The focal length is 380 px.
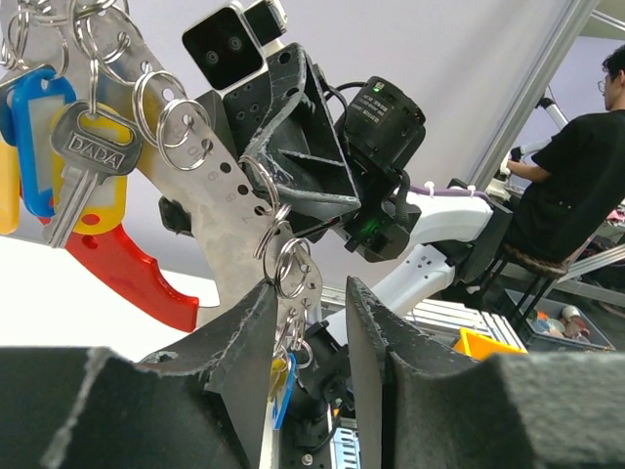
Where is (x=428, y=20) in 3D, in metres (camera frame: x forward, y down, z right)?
(0.572, -0.329, 0.174)

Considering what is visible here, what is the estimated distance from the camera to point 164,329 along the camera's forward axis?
0.610m

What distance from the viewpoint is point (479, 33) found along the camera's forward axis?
0.587 m

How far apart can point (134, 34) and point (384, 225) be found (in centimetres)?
24.9

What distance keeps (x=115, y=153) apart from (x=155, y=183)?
18mm

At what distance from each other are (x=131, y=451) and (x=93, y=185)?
0.352 ft

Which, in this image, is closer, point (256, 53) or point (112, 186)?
point (112, 186)

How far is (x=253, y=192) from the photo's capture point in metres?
0.140

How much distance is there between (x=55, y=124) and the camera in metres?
0.112

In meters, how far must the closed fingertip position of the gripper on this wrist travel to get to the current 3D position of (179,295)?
0.065

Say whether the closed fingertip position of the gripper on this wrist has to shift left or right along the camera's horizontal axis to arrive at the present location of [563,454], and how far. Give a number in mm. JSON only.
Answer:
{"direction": "right", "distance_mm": 19}

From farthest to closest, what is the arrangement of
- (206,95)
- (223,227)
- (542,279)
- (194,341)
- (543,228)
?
(542,279)
(543,228)
(206,95)
(223,227)
(194,341)

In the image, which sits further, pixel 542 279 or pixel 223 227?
pixel 542 279

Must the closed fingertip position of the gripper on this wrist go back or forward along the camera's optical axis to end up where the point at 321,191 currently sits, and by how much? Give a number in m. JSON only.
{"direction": "forward", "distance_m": 0.046}

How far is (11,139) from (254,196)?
3.02 inches

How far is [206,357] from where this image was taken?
0.238 ft

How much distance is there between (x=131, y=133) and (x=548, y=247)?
1974 mm

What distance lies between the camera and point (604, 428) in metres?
0.030

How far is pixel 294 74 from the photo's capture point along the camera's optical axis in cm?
20.2

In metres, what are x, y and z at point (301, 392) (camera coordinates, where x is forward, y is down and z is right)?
(0.511, 0.206, -0.016)

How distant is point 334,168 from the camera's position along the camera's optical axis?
0.655ft

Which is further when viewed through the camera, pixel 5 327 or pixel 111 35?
pixel 5 327

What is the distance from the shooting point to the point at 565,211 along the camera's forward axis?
5.435 ft

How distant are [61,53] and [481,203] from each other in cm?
45.6

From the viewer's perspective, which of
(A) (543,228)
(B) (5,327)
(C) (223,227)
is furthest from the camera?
(A) (543,228)

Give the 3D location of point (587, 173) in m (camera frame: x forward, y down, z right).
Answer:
(1.586, -0.272, 1.150)

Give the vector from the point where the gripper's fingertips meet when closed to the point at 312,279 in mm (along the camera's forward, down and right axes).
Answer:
(4, -1, 0)
